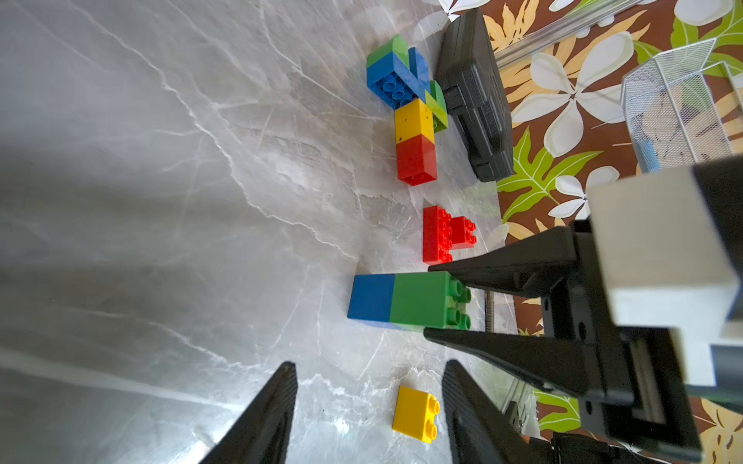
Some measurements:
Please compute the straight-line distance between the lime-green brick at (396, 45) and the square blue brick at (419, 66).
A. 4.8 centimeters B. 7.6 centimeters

A.

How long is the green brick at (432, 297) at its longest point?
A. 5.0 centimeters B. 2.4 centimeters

A.

